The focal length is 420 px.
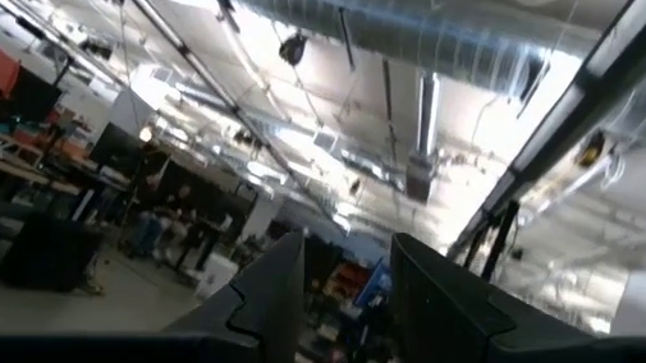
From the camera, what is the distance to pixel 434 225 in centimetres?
507.7

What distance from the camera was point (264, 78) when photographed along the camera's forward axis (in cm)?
417.2

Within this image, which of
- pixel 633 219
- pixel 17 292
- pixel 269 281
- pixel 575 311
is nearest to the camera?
pixel 269 281

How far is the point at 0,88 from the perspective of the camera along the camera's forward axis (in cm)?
283.8

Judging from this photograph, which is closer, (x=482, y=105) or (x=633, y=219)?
(x=482, y=105)

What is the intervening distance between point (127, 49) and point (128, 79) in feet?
1.144

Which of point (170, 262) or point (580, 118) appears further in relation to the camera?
point (170, 262)

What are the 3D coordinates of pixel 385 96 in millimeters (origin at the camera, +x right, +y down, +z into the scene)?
(533, -727, 3550)

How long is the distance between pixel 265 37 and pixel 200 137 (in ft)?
6.846

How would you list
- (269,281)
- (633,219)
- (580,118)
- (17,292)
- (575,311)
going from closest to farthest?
1. (269,281)
2. (580,118)
3. (17,292)
4. (633,219)
5. (575,311)

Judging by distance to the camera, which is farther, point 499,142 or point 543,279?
point 543,279

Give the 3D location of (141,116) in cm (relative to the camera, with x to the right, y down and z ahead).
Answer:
(-212.6, -75.6, 478.6)

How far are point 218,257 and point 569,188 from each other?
12.043 ft

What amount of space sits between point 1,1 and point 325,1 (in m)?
4.048

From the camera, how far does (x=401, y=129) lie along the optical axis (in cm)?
400.0

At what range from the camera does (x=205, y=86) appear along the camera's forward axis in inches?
188.04

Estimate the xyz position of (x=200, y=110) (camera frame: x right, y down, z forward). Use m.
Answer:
(-1.537, -0.888, 5.140)

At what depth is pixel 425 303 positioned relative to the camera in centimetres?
8.1

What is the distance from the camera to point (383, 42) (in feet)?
7.493

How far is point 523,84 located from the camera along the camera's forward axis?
2.083 m

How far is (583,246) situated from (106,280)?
183.87 inches

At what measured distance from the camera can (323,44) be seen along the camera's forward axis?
3194mm

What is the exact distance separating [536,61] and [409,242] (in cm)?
217.7
